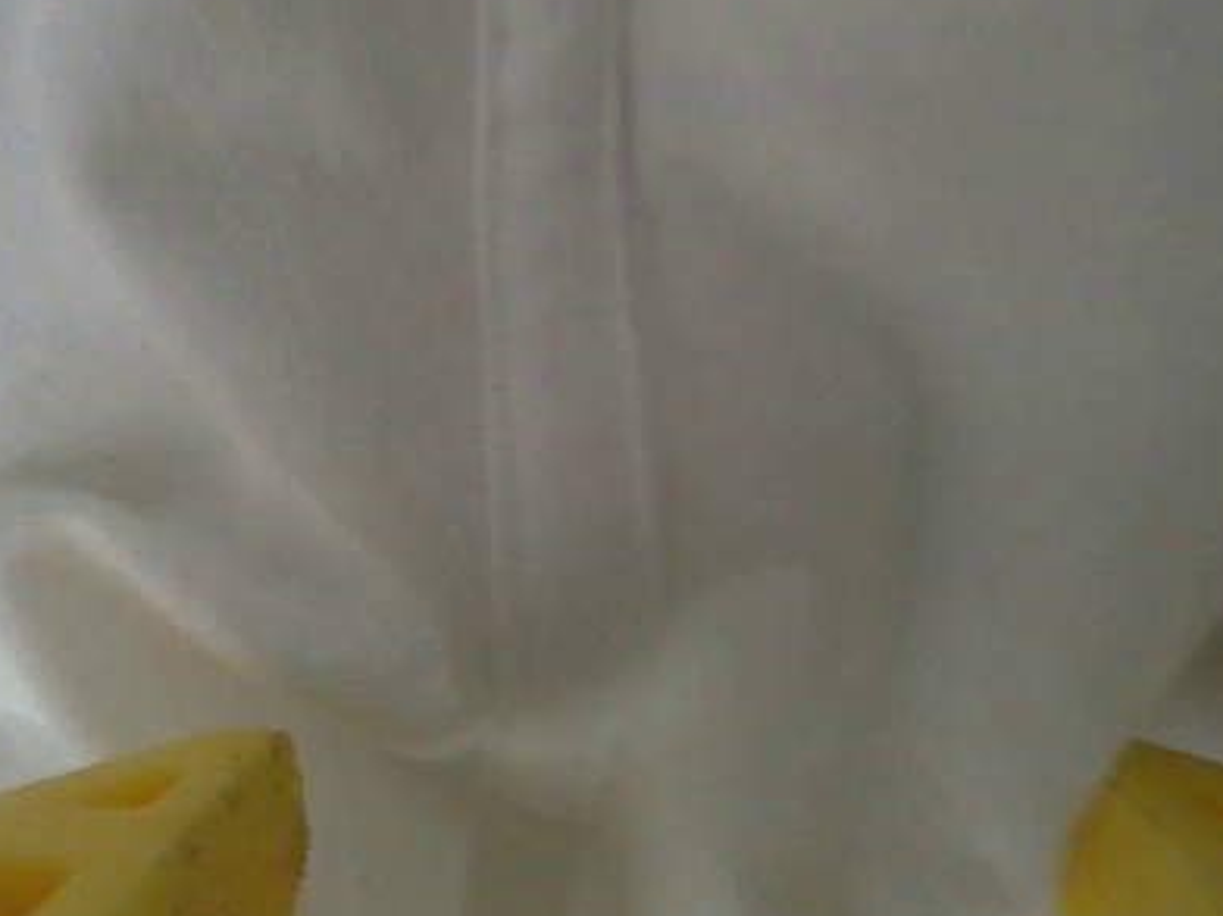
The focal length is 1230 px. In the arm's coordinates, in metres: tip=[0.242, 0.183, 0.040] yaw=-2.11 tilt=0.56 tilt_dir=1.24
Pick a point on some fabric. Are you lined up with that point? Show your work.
Fabric: pixel (608, 217)
Where the gripper would land: (707, 749)
Gap right in the image ≈ -0.016 m
Gap up in the image ≈ 0.037 m
Image right, in the arm's axes = (cos(yaw), sin(yaw)) = (cos(-2.11), sin(-2.11)) = (-0.513, -0.858)
Image up, in the arm's axes = (-sin(yaw), cos(yaw)) = (0.858, -0.513)
Move = gap right × image right + gap up × image up = -0.016 × (-0.513, -0.858) + 0.037 × (0.858, -0.513) = (0.040, -0.005) m
Target = tip + move = (0.242, 0.183) + (0.040, -0.005) = (0.282, 0.178) m
Distance to move = √(0.040² + (-0.005)²) = 0.040 m
Lined up (within 0.02 m)? 0.040 ≥ 0.02, so no
